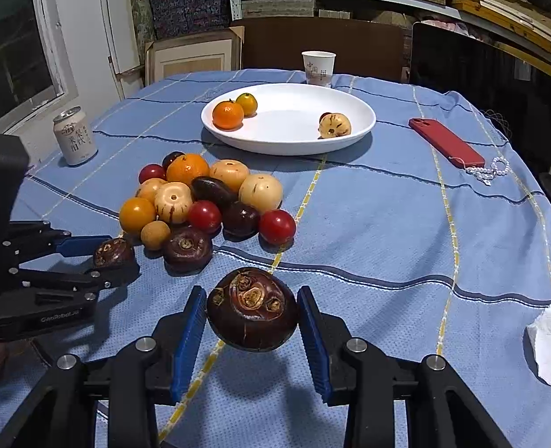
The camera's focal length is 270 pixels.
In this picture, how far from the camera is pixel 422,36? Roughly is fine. Depth: 888 mm.
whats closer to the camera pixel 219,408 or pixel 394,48 Pretty sure it's pixel 219,408.
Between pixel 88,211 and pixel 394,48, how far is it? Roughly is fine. Roughly 1389 mm.
